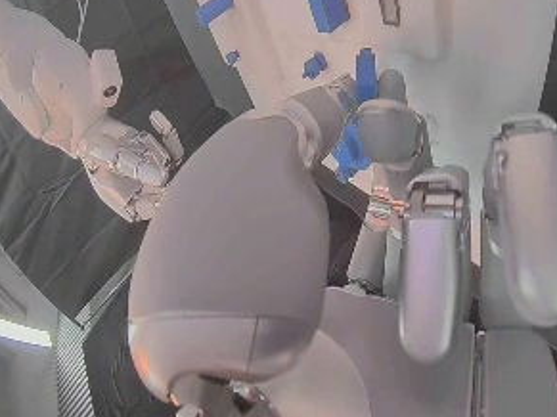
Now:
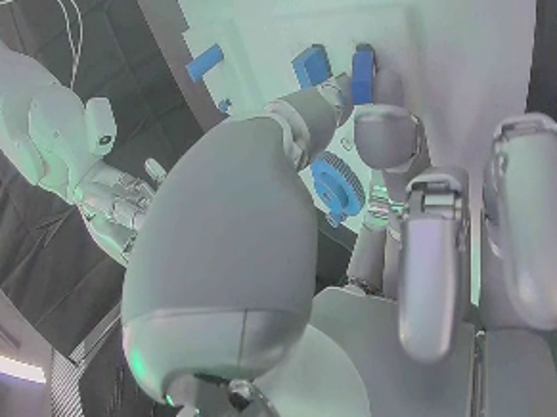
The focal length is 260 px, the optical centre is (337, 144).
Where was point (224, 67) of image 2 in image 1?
[233, 14]
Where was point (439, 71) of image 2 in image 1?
[463, 1]
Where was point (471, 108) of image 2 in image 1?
[496, 42]
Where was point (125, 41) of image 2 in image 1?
[132, 2]
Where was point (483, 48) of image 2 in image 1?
out of view
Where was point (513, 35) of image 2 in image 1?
out of view
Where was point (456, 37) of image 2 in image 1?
out of view
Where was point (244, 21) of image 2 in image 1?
out of view
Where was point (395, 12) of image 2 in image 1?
out of view
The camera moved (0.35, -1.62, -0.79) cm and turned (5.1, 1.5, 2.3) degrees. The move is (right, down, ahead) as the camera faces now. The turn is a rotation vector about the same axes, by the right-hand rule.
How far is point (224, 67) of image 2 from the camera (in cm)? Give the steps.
Match in image 1: (233, 14)
Lens distortion: too large to triangulate
Depth ≈ 26.1 cm
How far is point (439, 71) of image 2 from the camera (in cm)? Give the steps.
Match in image 1: (463, 1)
Lens distortion: too large to triangulate
Depth ≈ 11.3 cm
